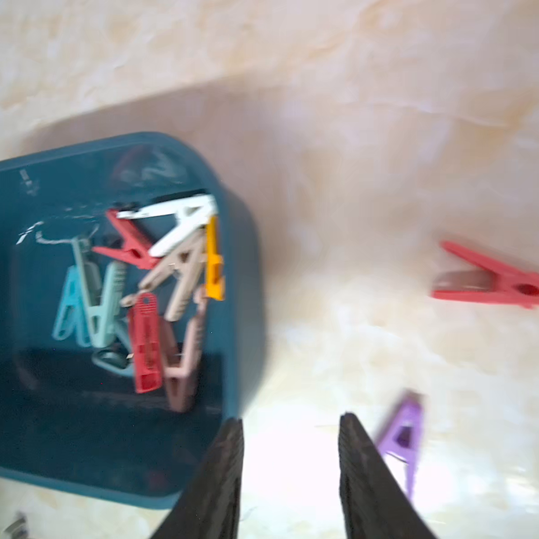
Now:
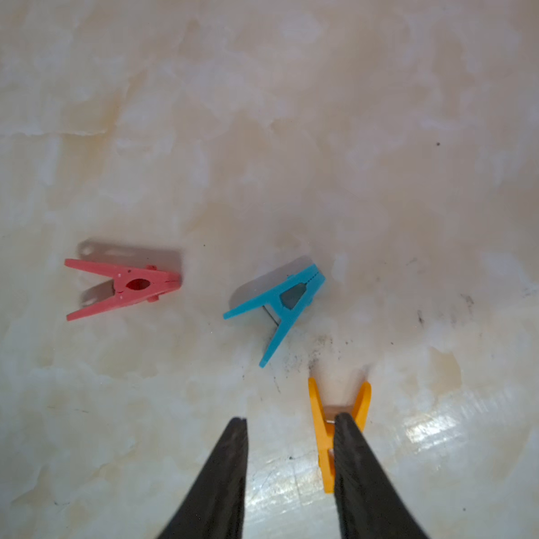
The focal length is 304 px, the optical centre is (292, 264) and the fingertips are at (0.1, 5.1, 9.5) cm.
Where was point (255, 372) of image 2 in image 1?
out of view
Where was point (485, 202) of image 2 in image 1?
out of view
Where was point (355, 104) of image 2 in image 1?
out of view
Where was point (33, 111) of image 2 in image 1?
[429, 88]
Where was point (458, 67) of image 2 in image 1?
out of view
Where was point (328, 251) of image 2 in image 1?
out of view
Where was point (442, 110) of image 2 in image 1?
out of view
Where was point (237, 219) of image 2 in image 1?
out of view
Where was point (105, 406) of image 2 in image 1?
[430, 383]
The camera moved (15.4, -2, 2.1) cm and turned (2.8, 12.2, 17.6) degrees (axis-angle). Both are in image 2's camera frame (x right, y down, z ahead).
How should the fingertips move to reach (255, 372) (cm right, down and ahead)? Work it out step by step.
Same point in image 1: out of view, so can't triangulate
Estimated depth ≈ 15.3 cm
Right of the camera ≈ -1.8 cm
Down from the camera ≈ 5.1 cm
Offset = (right, down, depth) - fingertips = (-1.8, 5.1, 15.3) - (0.1, 5.1, 9.5) = (-1.9, 0.0, 5.8) cm
Is that point where the fingertips would close? no
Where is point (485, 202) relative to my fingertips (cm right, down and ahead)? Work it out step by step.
Same point in image 1: out of view, so can't triangulate
Estimated depth ≈ 14.5 cm
Right of the camera ≈ 9.2 cm
Down from the camera ≈ -2.7 cm
Offset = (right, down, depth) - fingertips = (9.2, -2.7, 14.5) - (0.1, 5.1, 9.5) = (9.1, -7.8, 5.0) cm
Is that point where the fingertips would close? no
